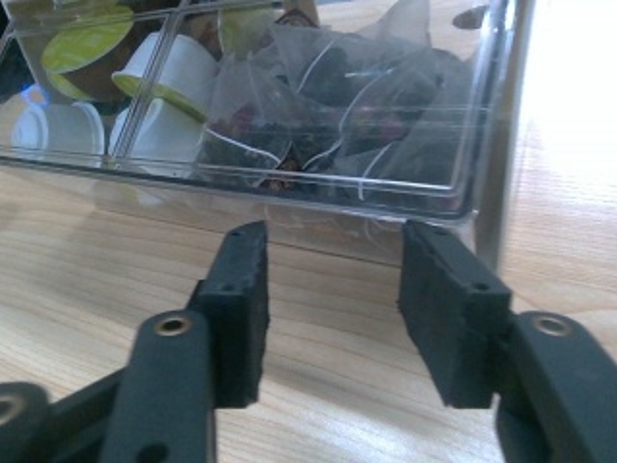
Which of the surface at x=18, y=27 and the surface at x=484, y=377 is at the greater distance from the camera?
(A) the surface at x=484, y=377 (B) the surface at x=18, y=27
B
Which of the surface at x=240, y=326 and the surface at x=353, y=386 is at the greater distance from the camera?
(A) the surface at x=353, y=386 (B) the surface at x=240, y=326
A
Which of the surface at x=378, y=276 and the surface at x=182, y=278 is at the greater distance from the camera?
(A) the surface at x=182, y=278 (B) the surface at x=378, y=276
A
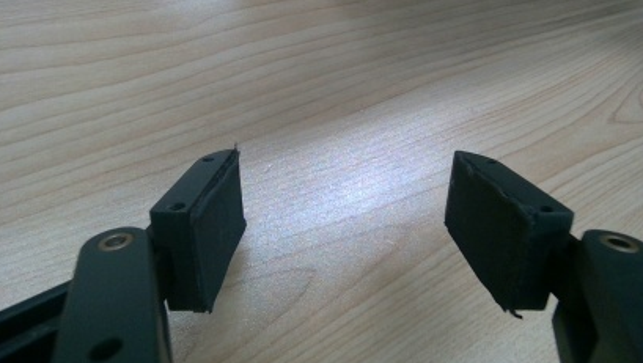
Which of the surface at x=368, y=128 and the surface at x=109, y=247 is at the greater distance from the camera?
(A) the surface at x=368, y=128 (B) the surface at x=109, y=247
A
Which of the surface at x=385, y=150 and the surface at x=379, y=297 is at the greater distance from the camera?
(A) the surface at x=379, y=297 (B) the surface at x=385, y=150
B
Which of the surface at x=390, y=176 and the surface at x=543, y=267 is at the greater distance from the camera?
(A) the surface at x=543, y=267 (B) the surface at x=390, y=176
B
